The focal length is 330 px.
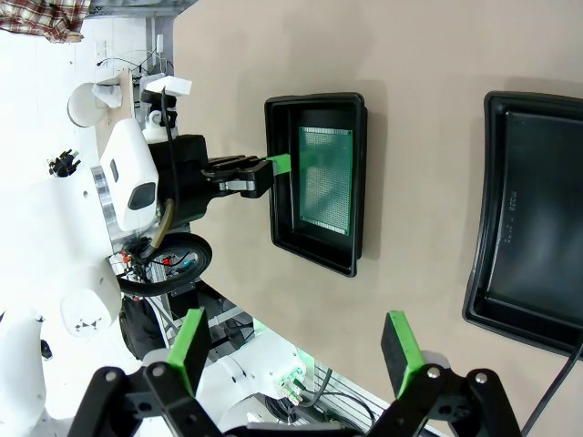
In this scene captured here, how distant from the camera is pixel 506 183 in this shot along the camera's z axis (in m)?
0.222

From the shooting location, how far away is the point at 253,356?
28.47 inches

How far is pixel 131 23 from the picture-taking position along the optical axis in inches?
96.17

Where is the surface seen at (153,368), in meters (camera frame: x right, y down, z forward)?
(-0.042, 0.043, 0.088)

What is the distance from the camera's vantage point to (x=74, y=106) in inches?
53.78

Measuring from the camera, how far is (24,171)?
84.34 inches

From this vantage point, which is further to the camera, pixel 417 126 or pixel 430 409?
pixel 417 126

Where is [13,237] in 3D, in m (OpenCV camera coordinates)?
(-0.214, 0.008, 0.185)

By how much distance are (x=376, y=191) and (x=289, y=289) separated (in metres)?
0.227

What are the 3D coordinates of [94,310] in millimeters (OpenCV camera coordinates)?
(-162, 69, 228)

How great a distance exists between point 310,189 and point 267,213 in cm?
10.4

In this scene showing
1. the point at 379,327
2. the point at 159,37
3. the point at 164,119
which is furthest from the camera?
the point at 159,37

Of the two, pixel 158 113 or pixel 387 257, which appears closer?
pixel 158 113

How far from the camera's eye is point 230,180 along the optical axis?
31.2 centimetres

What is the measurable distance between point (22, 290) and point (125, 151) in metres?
0.147

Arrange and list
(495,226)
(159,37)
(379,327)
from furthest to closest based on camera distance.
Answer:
(159,37) > (379,327) > (495,226)

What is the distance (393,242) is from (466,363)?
156mm

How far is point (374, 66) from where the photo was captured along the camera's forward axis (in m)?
0.285

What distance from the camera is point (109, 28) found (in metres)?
2.321

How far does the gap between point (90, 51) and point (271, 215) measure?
10.047ft

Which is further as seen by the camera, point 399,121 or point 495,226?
point 399,121

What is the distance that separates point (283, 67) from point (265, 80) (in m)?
0.039

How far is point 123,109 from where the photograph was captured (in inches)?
55.07
